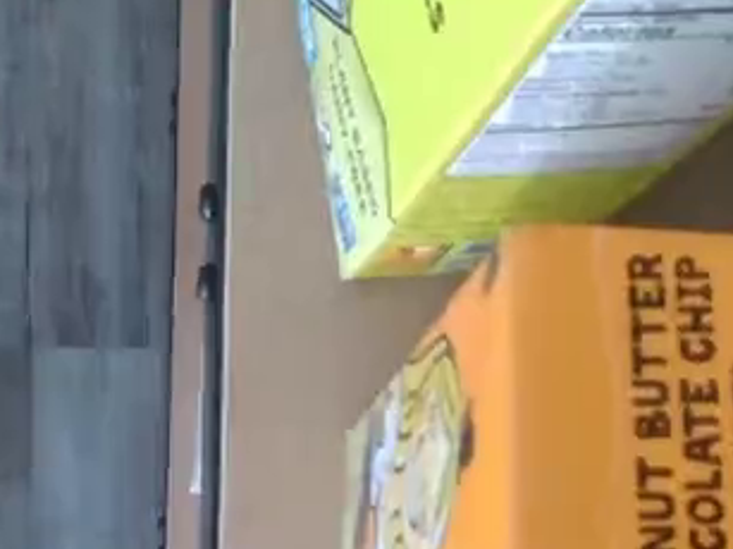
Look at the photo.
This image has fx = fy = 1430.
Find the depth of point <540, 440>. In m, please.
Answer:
0.165 m
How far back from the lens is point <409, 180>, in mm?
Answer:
264 mm
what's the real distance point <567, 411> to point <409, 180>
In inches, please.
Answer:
4.1 in
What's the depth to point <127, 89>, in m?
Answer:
1.097 m
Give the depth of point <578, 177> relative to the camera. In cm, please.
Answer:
26.5 cm
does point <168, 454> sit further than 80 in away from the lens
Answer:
no
